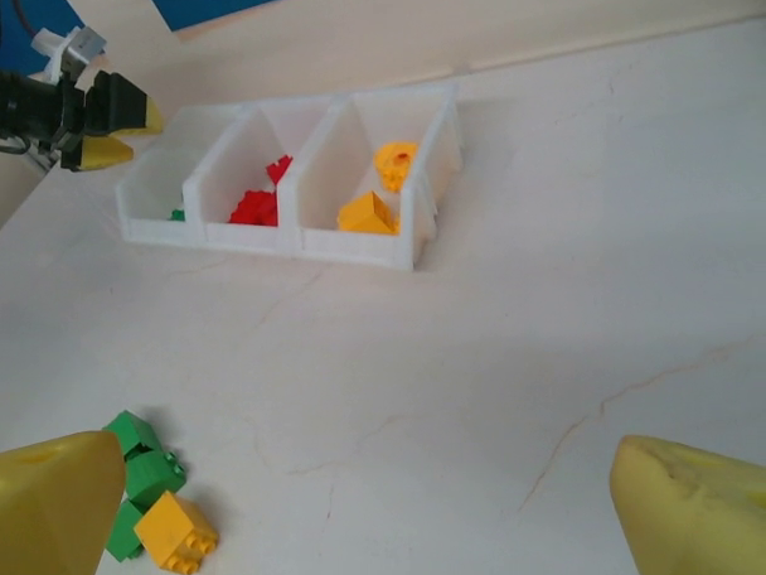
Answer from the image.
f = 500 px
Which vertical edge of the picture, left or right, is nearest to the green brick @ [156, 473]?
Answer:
left
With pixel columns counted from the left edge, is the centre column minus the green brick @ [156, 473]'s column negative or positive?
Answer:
positive
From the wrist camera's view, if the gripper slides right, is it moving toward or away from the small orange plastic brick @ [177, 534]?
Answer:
away from
